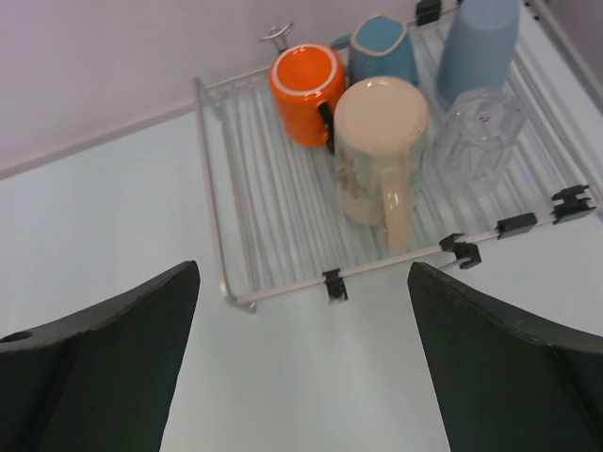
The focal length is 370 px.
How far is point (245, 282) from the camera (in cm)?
45.9
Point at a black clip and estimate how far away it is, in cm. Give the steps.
Location: (575, 207)
Edges: (566, 189), (574, 219)
Apparent size = √((574 - 566)² + (219 - 189)²) = 31 px
Actual size ≈ 2.9 cm
Depth = focal length × actual size / apparent size = 370 × 2.9 / 31 = 34.6 cm
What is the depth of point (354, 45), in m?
0.362
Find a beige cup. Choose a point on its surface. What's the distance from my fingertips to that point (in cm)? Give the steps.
Where the fingertips would meet: at (302, 270), depth ≈ 14.9 cm
Beige cup: at (382, 115), depth ≈ 28.8 cm
Ahead = object depth - fingertip depth = 28.8 - 14.9 = 13.9 cm
Right of the fingertips ≈ 6.1 cm
Down from the fingertips ≈ -10.6 cm
Distance = √(ahead² + right² + down²) = √(13.9² + 6.1² + (-10.6)²) = 18.5 cm
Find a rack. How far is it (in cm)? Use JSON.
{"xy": [285, 237], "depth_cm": 46.7}
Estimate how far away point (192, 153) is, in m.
0.539
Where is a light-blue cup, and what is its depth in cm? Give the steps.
Location: (380, 44)
Edges: (348, 59), (411, 47)
Apparent size = √((411 - 348)² + (59 - 47)²) = 64 px
Actual size ≈ 6.3 cm
Depth = focal length × actual size / apparent size = 370 × 6.3 / 64 = 36.4 cm
